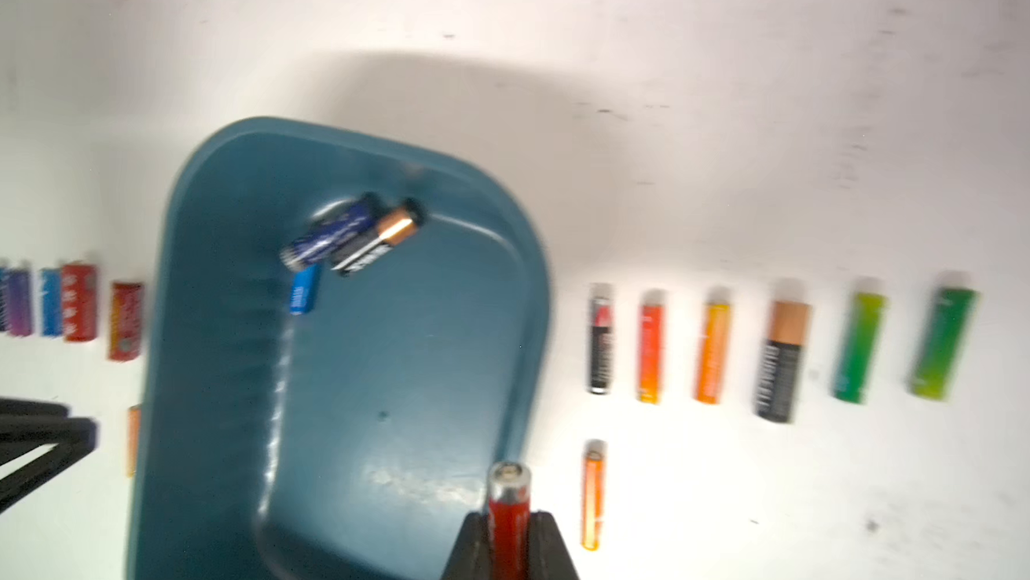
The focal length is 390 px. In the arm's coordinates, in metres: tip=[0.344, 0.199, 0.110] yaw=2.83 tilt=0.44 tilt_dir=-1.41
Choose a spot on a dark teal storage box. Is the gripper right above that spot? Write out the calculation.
Dark teal storage box: pixel (424, 358)
Spot straight below the gripper: (499, 535)
Error right in the picture ~ -0.062 m
Error up in the picture ~ 0.020 m
Picture right, in the arm's axes = (cos(yaw), sin(yaw)) = (cos(2.83), sin(2.83)) = (-0.952, 0.307)
Picture up, in the arm's axes = (-sin(yaw), cos(yaw)) = (-0.307, -0.952)
Move = error right * picture right + error up * picture up = -0.062 * (-0.952, 0.307) + 0.020 * (-0.307, -0.952) = (0.053, -0.038) m
Target = tip + move = (0.344, 0.199) + (0.053, -0.038) = (0.397, 0.161) m
Distance to move = sqrt(0.053**2 + (-0.038)**2) = 0.065 m
Lined up (within 0.02 m)? 0.065 >= 0.02, so no
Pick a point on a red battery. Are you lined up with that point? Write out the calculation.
Red battery: pixel (508, 494)
Spot straight below the gripper: (499, 535)
Error right in the picture ~ 0.004 m
Error up in the picture ~ 0.016 m
Picture right, in the arm's axes = (cos(yaw), sin(yaw)) = (cos(2.83), sin(2.83)) = (-0.952, 0.307)
Picture up, in the arm's axes = (-sin(yaw), cos(yaw)) = (-0.307, -0.952)
Move = error right * picture right + error up * picture up = 0.004 * (-0.952, 0.307) + 0.016 * (-0.307, -0.952) = (-0.009, -0.014) m
Target = tip + move = (0.344, 0.199) + (-0.009, -0.014) = (0.335, 0.185) m
Distance to move = sqrt((-0.009)**2 + (-0.014)**2) = 0.017 m
Lined up (within 0.02 m)? 0.017 < 0.02, so yes
